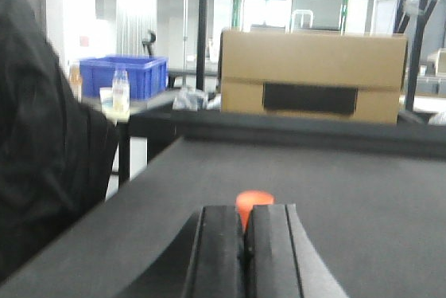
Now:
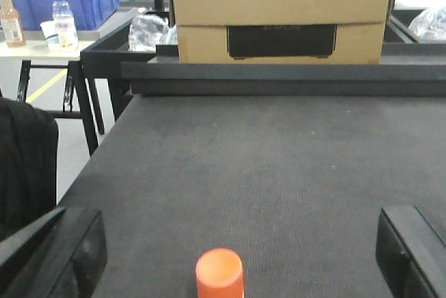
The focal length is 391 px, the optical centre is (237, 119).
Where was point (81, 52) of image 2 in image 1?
[130, 115]
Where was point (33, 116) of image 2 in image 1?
[104, 121]
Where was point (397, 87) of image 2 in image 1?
[412, 147]
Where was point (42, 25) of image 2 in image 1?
[101, 90]
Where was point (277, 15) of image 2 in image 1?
[306, 77]
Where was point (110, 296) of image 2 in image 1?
[156, 240]
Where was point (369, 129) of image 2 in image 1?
[385, 172]
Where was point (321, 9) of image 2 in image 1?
[344, 75]
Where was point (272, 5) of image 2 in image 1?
[303, 68]
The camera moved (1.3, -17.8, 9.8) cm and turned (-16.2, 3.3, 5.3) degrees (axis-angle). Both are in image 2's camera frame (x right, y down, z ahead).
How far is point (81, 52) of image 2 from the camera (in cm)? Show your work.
In image 1: (130, 115)
Lens distortion: small
With the camera's turn undone = (130, 115) rotated by (16.2, -3.3, -5.3) degrees = (95, 12)
Parallax in y = 12 - 52 = -40 px
Pixels from centre = 12 - 119 = -107 px
Depth = (focal length · move down - pixels from centre · move ahead) / parallax = (391 · (-17.8) - (-107) · 9.8) / (-40) = (-6959.8 - (-1048.6)) / (-40) = -5911.2 / (-40) = 147.8 cm
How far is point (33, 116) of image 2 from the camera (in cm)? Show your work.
In image 1: (104, 121)
Lens distortion: small
With the camera's turn undone = (104, 121) rotated by (16.2, -3.3, -5.3) degrees = (68, 21)
Parallax in y = 21 - 116 = -95 px
Pixels from centre = 21 - 119 = -98 px
Depth = (focal length · move down - pixels from centre · move ahead) / parallax = (391 · (-17.8) - (-98) · 9.8) / (-95) = (-6959.8 - (-960.4)) / (-95) = -5999.4 / (-95) = 63.2 cm
